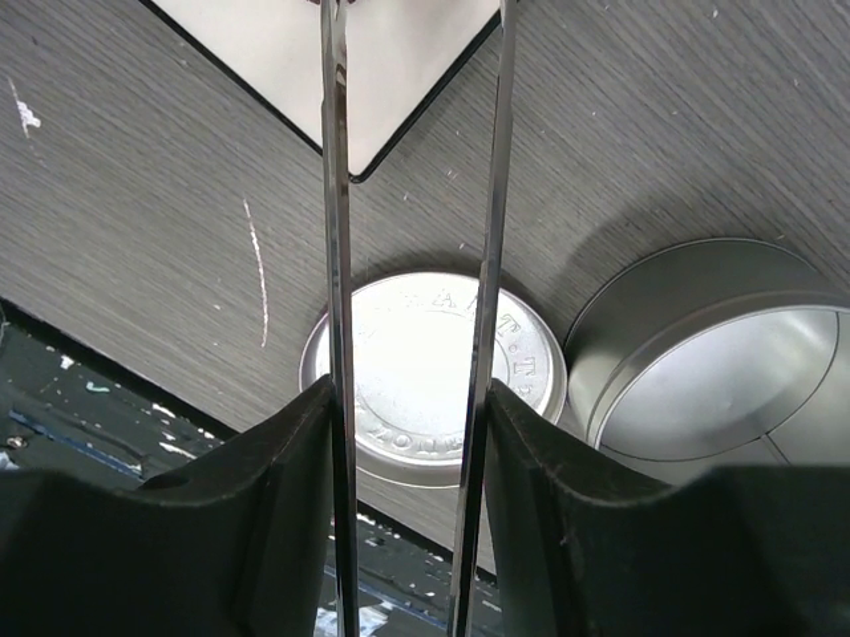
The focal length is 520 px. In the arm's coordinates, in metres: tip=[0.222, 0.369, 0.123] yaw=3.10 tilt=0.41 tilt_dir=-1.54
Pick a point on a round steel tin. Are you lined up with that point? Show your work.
Round steel tin: pixel (415, 319)
Going straight down, the gripper lands at: (421, 256)
Gap right in the picture: about -0.003 m
Gap up in the picture: about -0.033 m
Picture right, in the arm's axes = (cos(yaw), sin(yaw)) = (cos(3.10), sin(3.10)) = (-0.999, 0.042)
Picture up, in the arm's axes = (-sin(yaw), cos(yaw)) = (-0.042, -0.999)
Move = gap right * picture right + gap up * picture up = -0.003 * (-0.999, 0.042) + (-0.033) * (-0.042, -0.999) = (0.004, 0.033) m
Goal = tip + move = (0.222, 0.369) + (0.004, 0.033) = (0.226, 0.402) m
Distance to move = sqrt(0.004^2 + 0.033^2) = 0.033 m
Lined up (within 0.02 m)? 0.033 >= 0.02, so no
